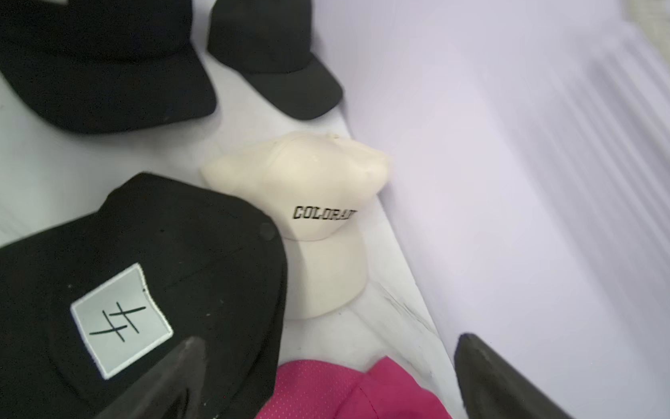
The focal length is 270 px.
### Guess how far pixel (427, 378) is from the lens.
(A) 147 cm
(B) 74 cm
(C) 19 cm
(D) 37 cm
D

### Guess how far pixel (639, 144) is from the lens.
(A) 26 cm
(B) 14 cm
A

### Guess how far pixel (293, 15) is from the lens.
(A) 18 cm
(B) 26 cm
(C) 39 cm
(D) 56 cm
C

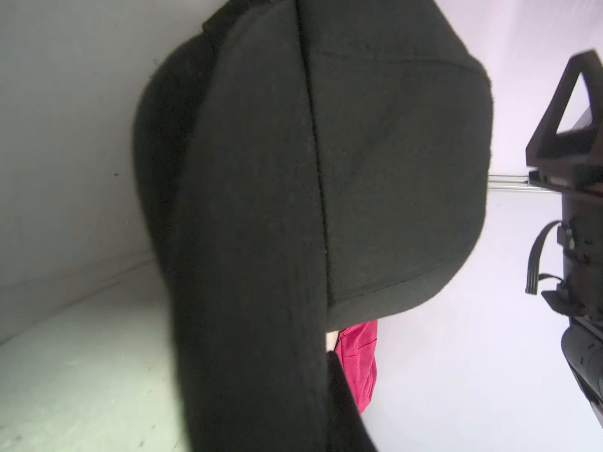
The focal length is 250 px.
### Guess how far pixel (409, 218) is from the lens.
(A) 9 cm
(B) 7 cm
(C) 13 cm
A

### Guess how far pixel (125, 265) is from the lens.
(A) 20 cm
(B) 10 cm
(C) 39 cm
B

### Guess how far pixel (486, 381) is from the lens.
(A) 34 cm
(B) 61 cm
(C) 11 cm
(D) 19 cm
B

